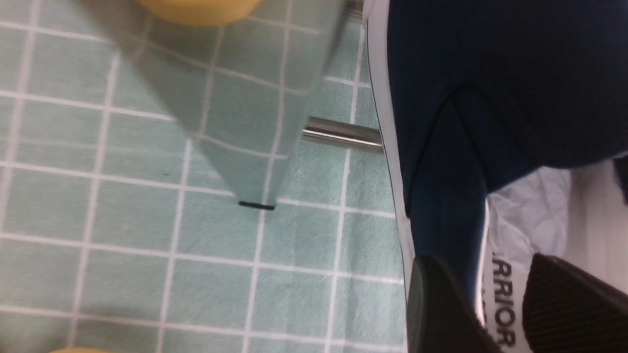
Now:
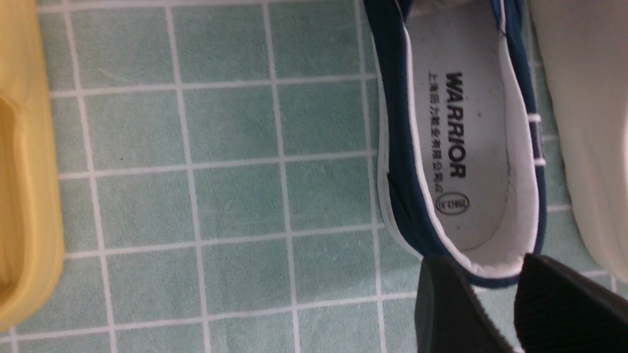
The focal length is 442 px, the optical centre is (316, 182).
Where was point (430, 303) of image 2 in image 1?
on the gripper
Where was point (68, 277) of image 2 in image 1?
out of view
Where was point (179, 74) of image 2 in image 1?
out of view
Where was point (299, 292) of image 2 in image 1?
out of view
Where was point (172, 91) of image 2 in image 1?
out of view
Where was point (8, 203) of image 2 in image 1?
out of view
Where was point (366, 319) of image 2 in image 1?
out of view
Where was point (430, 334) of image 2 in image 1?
on the gripper
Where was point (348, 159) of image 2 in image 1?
out of view
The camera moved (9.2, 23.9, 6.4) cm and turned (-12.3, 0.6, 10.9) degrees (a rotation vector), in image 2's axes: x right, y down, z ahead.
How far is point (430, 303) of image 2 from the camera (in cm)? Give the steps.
Match in image 1: it moves with the camera, so can't triangulate
Depth by eye ≈ 10.0 cm
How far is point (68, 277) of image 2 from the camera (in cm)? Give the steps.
Match in image 1: out of view, so can't triangulate
Depth by eye ≈ 22.3 cm
